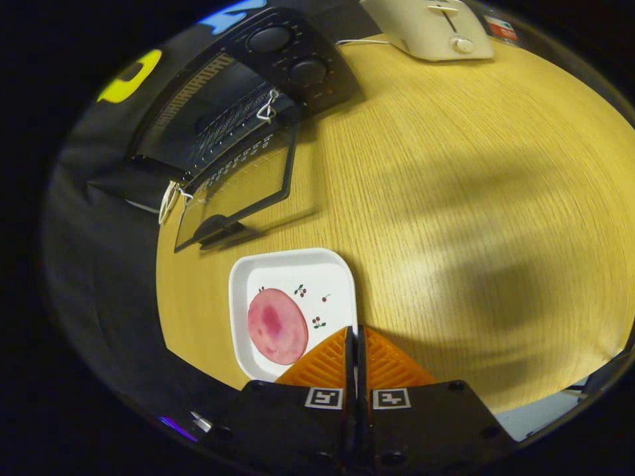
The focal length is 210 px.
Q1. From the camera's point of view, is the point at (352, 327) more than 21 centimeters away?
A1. no

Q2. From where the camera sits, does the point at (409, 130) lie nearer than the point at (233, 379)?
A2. yes

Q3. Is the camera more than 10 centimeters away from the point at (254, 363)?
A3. yes

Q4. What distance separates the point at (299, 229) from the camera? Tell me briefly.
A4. About 20.7 centimeters from the camera.

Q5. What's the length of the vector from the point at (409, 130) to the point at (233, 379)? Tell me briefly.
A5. Straight line: 42.4 centimeters.

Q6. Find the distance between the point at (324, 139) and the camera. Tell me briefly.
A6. 21.3 centimeters or so.

